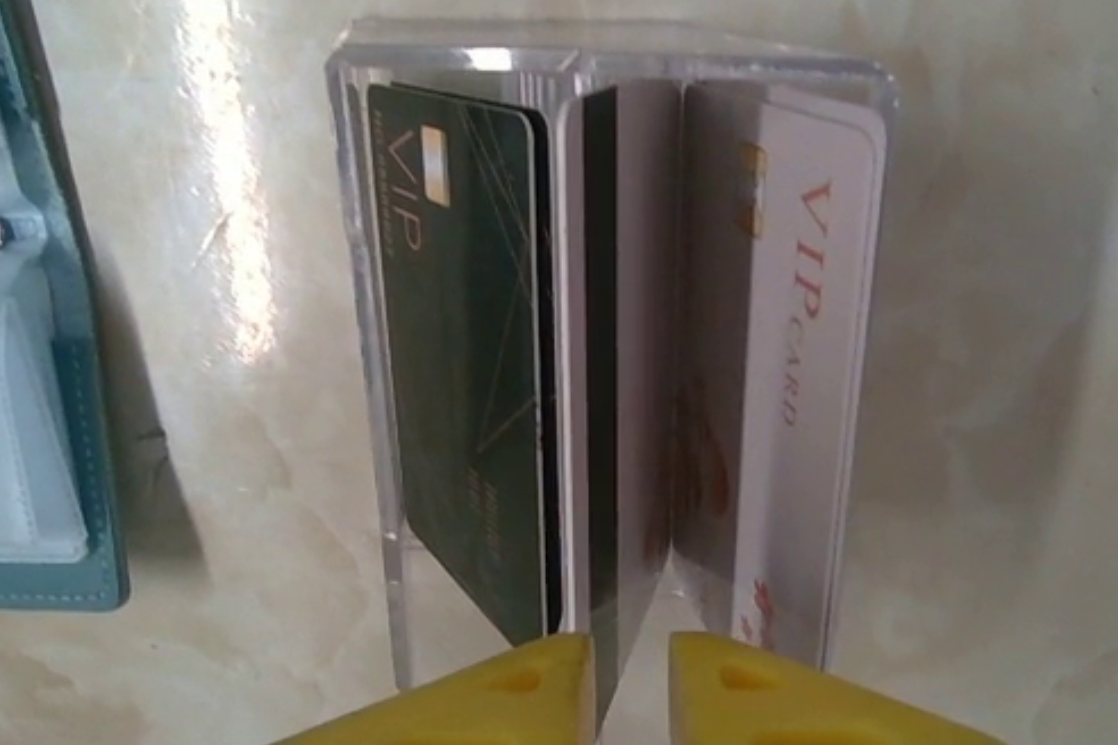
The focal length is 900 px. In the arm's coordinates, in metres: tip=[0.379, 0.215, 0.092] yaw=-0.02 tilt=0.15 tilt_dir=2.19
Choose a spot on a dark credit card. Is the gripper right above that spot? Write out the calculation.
Dark credit card: pixel (469, 375)
Spot straight below the gripper: (657, 474)
Gap right in the image ~ -0.029 m
Gap up in the image ~ 0.013 m
Image right, in the arm's axes = (cos(yaw), sin(yaw)) = (cos(-0.02), sin(-0.02)) = (1.000, -0.020)
Image up, in the arm's axes = (-sin(yaw), cos(yaw)) = (0.020, 1.000)
Move = gap right * image right + gap up * image up = -0.029 * (1.000, -0.020) + 0.013 * (0.020, 1.000) = (-0.029, 0.014) m
Target = tip + move = (0.379, 0.215) + (-0.029, 0.014) = (0.350, 0.229) m
Distance to move = sqrt((-0.029)**2 + 0.014**2) = 0.032 m
Lined up (within 0.02 m)? 0.032 >= 0.02, so no
